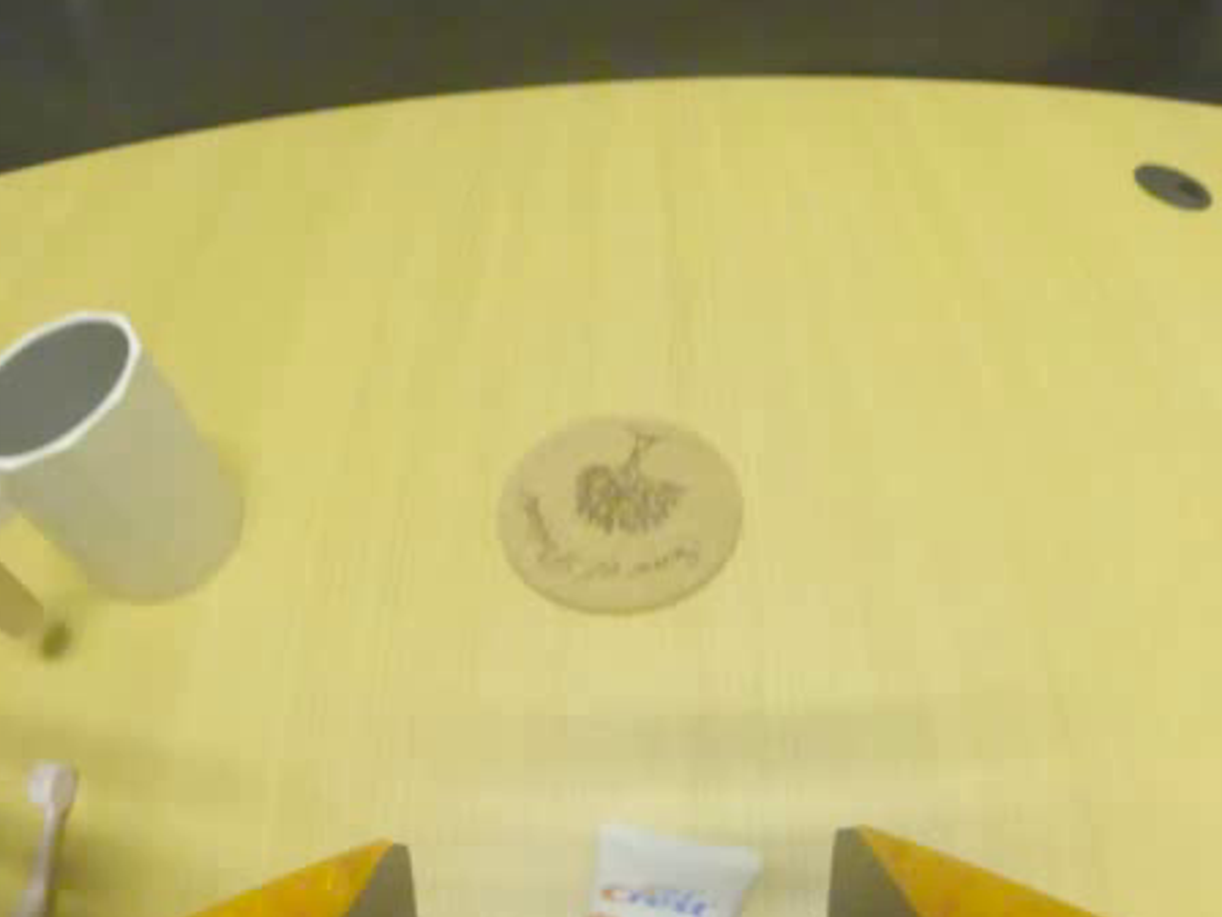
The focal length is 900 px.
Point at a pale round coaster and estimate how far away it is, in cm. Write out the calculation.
Pixel: (617, 495)
Edge pixels: (500, 515), (740, 515)
Apparent size = 740 - 500 = 240 px
Physical size ≈ 9.1 cm
Distance from the camera = focal length × physical size / apparent size = 900 × 9.1 / 240 = 34.1 cm
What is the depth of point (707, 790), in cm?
26.6
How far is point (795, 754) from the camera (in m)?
0.269
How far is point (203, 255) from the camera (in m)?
0.510
